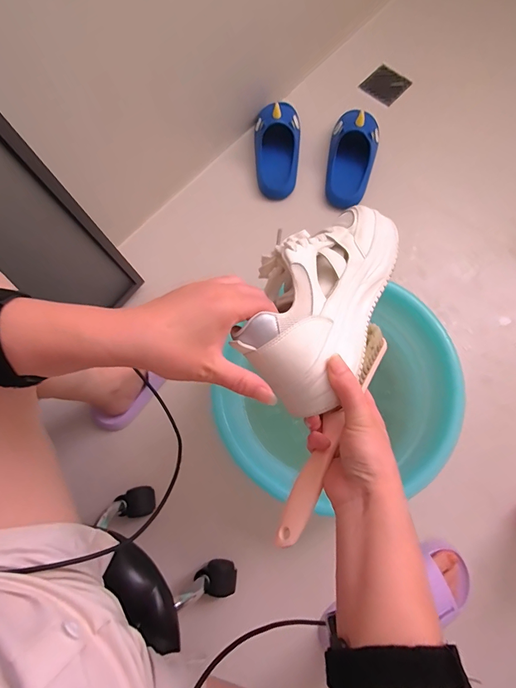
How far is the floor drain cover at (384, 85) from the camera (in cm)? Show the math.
Edge pixels: (369, 74), (401, 95)
Physical size parallel to the image plane ≈ 9.0 cm
Size in the image = √((401 - 369)² + (95 - 74)²) = 38 px
Focal length ≈ 370 px
Depth = focal length · physical size / size in the image = 370 · 9.0 / 38 = 87.6 cm
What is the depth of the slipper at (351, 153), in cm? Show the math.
Edge pixels: (361, 109), (341, 210)
Physical size parallel to the image plane ≈ 21.7 cm
Size in the image = √((361 - 341)² + (210 - 109)²) = 103 px
Depth = focal length · physical size / size in the image = 370 · 21.7 / 103 = 78.0 cm
